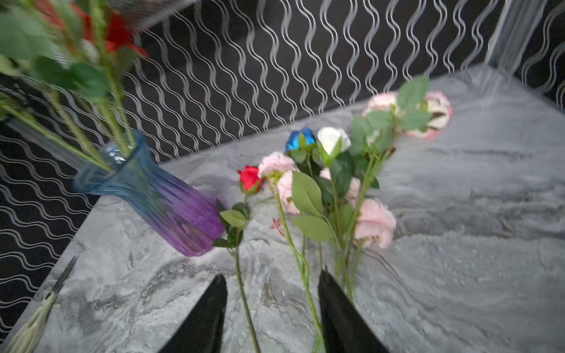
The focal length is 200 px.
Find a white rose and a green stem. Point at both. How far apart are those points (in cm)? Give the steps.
White rose: at (330, 135), depth ≈ 31.9 cm
Green stem: at (238, 272), depth ≈ 33.5 cm
Offset across the image ≈ 26.3 cm
Depth offset = 33.5 − 31.9 = 1.6 cm
Straight-line distance = √(offset across the image² + depth offset²) = √(26.3² + 1.6²) = 26.3 cm
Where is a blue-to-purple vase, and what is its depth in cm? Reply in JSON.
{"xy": [179, 211], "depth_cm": 31.5}
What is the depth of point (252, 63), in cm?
47.1
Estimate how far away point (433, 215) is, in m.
0.284
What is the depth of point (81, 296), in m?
0.430
